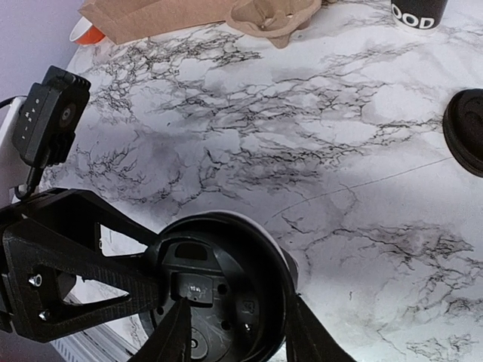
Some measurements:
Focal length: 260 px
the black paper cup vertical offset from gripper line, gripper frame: 0.161 m up.
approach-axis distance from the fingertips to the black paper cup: 0.192 m.
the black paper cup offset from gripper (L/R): 0.200 m to the right.
